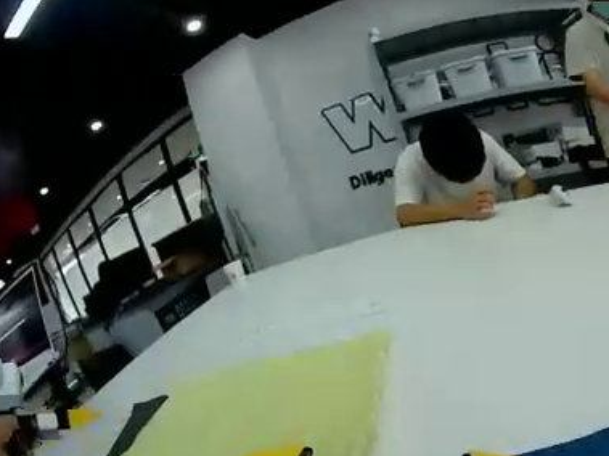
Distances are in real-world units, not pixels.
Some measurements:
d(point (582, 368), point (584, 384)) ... 0.025 m
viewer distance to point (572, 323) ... 0.266 m
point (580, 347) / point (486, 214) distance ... 0.604 m
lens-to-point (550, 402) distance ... 0.167 m
